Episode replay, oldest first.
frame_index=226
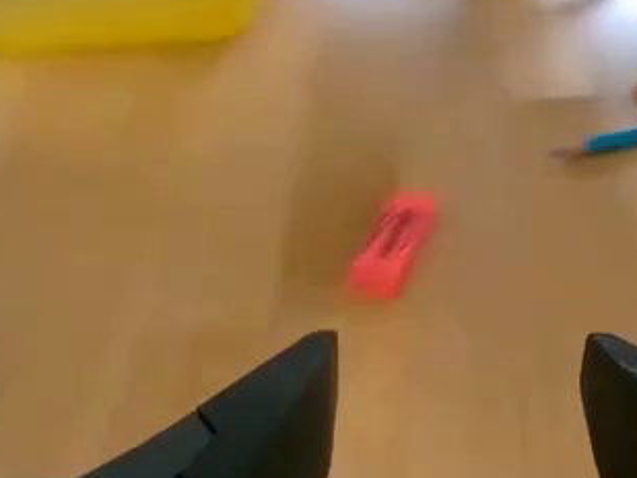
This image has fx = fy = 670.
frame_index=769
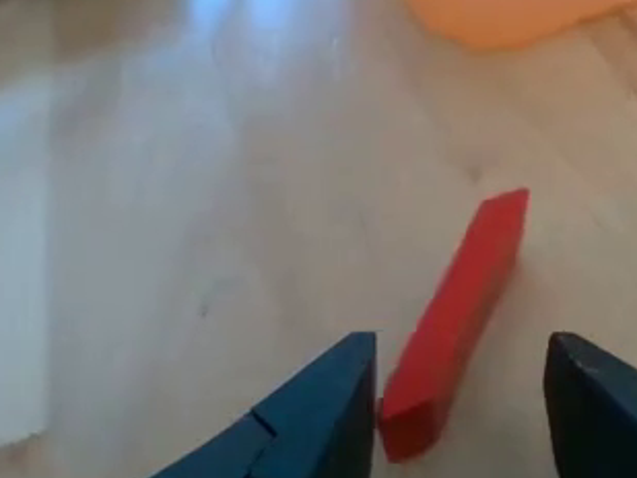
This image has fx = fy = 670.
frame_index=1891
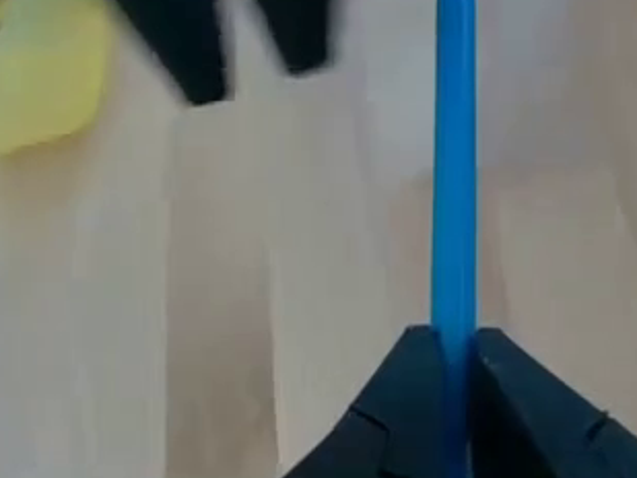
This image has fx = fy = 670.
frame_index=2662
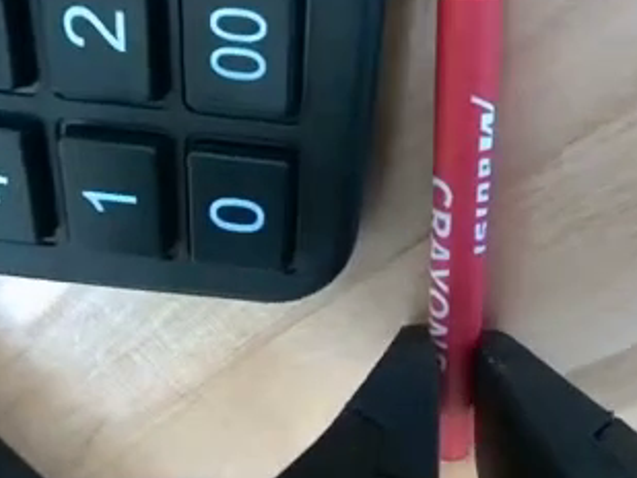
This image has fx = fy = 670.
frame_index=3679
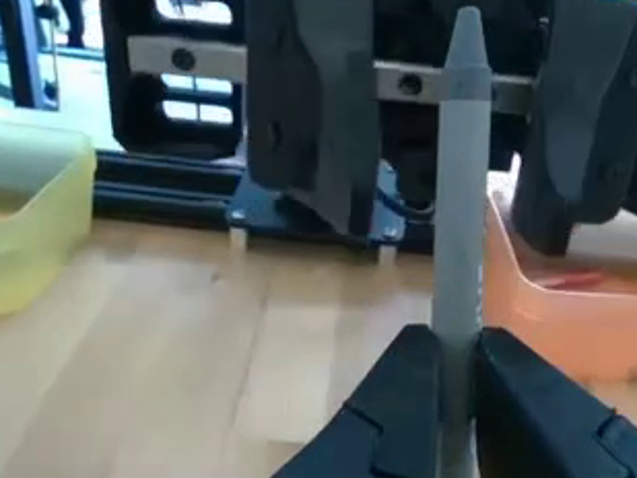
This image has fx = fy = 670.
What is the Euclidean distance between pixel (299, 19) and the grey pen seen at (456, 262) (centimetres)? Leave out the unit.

8.2

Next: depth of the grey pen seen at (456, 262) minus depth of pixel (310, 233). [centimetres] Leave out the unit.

-37.8

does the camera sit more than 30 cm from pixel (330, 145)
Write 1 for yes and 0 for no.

0

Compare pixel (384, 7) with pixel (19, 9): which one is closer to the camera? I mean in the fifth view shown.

pixel (384, 7)

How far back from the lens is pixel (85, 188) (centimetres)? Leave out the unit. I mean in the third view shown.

33.4

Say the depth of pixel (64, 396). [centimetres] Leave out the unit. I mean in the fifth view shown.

35.9

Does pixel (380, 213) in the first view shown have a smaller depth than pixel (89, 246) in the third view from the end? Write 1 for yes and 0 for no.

1

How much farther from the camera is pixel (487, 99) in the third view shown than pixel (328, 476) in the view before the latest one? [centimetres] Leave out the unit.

20.2

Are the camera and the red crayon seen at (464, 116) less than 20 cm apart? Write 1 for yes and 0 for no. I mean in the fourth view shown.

1

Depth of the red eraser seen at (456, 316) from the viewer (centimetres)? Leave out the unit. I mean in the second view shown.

11.6

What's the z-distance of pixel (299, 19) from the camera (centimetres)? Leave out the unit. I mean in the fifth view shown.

15.5

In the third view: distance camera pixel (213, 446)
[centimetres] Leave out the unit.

25.8

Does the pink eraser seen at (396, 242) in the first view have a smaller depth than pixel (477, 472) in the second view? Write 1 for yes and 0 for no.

0

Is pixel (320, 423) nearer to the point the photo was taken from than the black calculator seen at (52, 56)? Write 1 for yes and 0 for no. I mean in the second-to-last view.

0

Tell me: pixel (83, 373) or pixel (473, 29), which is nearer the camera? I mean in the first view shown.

pixel (83, 373)

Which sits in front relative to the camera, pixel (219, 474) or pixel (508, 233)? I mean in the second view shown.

pixel (219, 474)

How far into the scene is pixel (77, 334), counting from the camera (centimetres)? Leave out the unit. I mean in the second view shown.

14.3

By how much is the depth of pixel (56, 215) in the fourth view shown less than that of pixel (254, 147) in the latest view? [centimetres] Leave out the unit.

9.0

